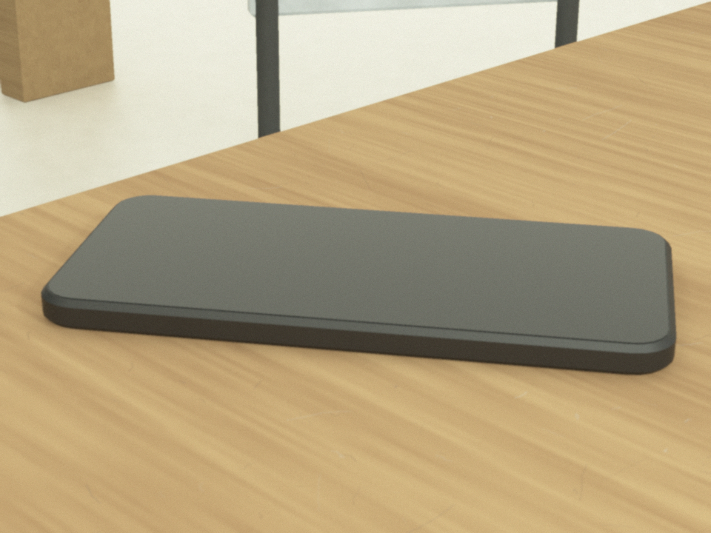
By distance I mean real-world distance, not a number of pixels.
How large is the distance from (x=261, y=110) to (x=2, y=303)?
4.759ft

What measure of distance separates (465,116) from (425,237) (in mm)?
133

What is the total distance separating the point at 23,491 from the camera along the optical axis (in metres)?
0.30

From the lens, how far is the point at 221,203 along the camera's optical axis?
42.7cm

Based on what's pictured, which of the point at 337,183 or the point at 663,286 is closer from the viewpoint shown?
the point at 663,286

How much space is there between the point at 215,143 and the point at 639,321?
9.580ft

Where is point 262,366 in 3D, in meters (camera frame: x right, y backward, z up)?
(-0.022, -0.352, -0.024)

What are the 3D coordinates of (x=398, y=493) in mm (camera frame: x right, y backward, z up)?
(9, -302, -46)

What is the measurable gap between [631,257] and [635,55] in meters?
0.23

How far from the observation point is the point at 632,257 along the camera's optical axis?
1.288 ft

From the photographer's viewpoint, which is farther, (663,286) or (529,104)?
(529,104)

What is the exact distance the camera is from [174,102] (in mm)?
3510

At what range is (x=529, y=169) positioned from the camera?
18.83 inches

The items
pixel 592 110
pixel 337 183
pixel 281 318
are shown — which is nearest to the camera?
pixel 281 318

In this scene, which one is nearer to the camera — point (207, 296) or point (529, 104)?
point (207, 296)

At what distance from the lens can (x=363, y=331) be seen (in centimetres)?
35.5

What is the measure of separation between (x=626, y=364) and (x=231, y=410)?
92mm

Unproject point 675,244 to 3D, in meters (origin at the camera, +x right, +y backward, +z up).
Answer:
(0.090, -0.422, 0.006)

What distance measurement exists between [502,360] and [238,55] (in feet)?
11.79

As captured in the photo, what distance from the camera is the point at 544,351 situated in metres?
0.35

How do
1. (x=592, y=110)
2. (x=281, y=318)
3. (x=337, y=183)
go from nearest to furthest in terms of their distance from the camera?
(x=281, y=318)
(x=337, y=183)
(x=592, y=110)

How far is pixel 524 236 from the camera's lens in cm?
40.5

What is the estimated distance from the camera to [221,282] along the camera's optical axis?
37.6 centimetres
